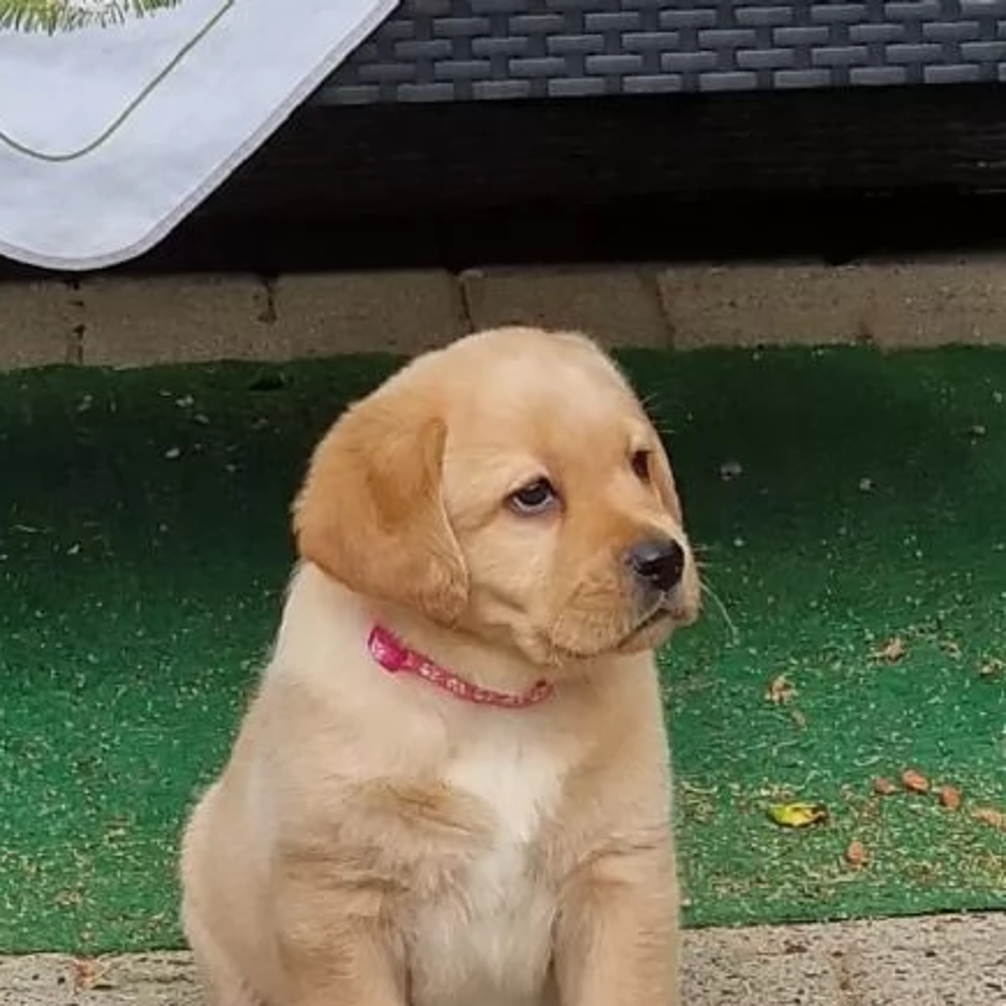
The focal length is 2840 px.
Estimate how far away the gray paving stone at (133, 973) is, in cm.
300.6
